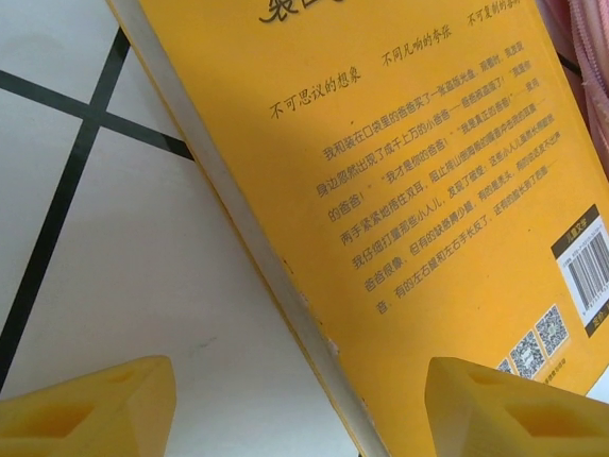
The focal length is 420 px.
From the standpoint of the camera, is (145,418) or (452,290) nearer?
(145,418)

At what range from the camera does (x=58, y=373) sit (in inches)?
3.70

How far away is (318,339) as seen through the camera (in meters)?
0.109

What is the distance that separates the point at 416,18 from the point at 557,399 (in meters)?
0.110

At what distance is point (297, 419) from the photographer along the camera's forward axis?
0.391 feet

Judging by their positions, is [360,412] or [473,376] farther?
[360,412]

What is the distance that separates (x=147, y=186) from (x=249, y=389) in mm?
60

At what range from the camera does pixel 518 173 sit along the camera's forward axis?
5.73 inches

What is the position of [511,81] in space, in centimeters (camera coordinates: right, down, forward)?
(7.3, -5.2, 14.7)

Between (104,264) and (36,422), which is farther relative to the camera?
(104,264)

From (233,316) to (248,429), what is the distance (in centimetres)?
3.1

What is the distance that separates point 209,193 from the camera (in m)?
0.112

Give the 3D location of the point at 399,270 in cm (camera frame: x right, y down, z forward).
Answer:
(2.7, 1.2, 11.9)

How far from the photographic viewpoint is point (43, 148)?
95 mm

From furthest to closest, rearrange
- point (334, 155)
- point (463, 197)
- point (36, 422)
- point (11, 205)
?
point (463, 197) → point (334, 155) → point (11, 205) → point (36, 422)

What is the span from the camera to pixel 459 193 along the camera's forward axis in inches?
5.20

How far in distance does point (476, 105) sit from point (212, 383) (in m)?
0.118

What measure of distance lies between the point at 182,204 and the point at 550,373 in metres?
0.135

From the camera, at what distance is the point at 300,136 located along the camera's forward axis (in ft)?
0.351

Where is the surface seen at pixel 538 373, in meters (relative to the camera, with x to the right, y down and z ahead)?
(0.079, 0.049, 0.143)

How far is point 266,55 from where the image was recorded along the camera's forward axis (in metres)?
0.104

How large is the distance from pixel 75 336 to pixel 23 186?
0.119 feet

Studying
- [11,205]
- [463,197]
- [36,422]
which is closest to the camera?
[36,422]
